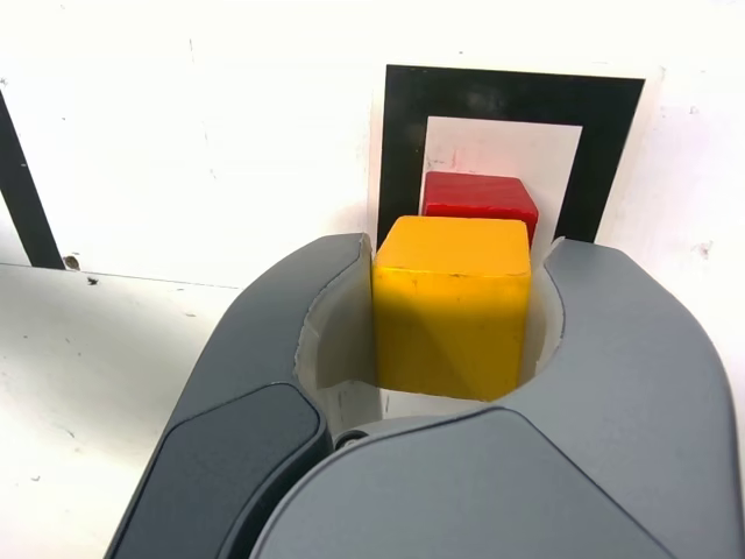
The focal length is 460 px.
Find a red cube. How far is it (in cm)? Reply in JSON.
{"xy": [480, 192], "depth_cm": 17.0}
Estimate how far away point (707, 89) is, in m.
0.169
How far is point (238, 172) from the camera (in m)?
0.206
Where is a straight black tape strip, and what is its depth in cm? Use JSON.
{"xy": [27, 197], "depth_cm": 22.5}
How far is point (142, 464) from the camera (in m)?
0.326
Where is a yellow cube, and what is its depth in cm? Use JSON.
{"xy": [452, 303], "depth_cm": 11.1}
